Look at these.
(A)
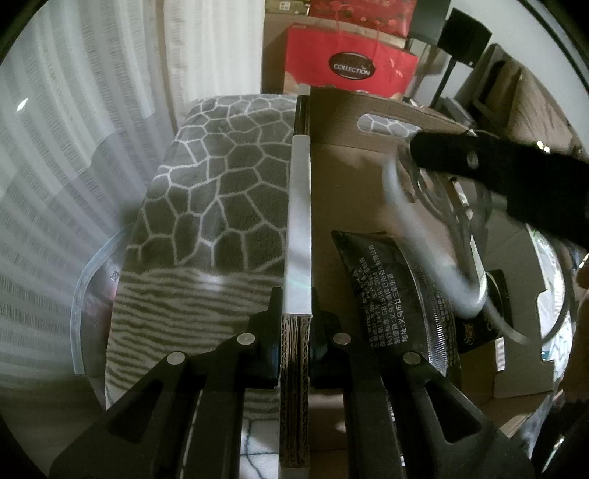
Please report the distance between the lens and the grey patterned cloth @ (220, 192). 0.170 m.
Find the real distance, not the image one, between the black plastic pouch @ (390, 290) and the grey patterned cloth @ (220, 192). 0.140 m.
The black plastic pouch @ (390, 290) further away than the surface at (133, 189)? No.
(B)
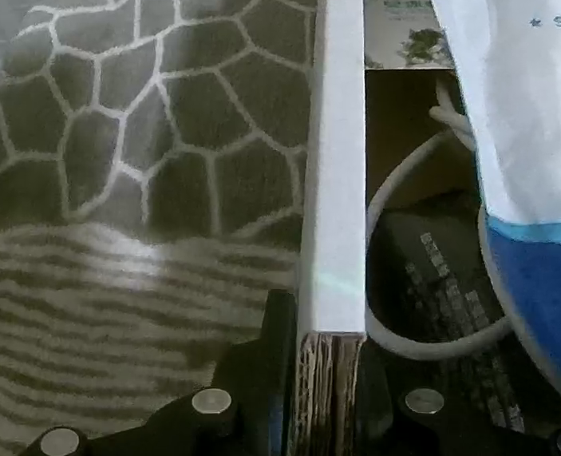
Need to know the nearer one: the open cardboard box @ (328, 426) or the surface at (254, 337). The open cardboard box @ (328, 426).
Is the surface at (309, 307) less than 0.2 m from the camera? Yes.
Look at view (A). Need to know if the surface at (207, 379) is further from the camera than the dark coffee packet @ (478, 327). No.
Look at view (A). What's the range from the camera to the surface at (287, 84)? 0.491 m.
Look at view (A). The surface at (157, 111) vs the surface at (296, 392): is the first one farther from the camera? Yes.
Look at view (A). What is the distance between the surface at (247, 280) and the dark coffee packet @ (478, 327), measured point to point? 0.152 m.
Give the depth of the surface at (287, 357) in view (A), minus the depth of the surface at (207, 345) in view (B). -0.064 m.
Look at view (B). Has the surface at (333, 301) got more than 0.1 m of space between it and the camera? No.
